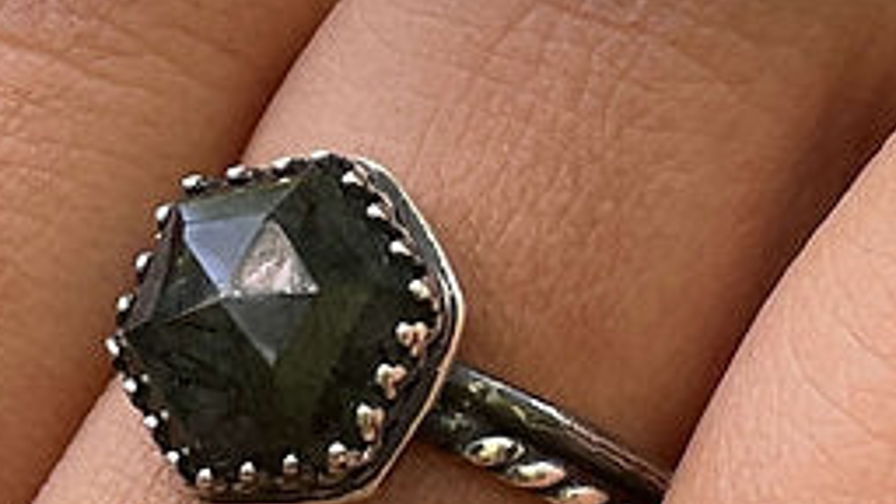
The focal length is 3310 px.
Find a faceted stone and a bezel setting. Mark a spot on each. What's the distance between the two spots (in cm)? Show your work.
Faceted stone: at (267, 316), depth ≈ 11.7 cm
Bezel setting: at (362, 407), depth ≈ 11.5 cm
Difference in the image plane ≈ 0.4 cm
Depth difference = 11.7 - 11.5 = 0.2 cm
Straight-line distance = sqrt(difference in the image plane^2 + depth difference^2) = sqrt(0.4^2 + 0.2^2) = 0.4 cm
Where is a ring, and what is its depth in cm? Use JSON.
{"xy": [337, 355], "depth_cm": 11.6}
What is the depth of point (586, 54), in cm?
11.8
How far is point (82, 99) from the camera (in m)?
0.125
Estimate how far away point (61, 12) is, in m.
0.127
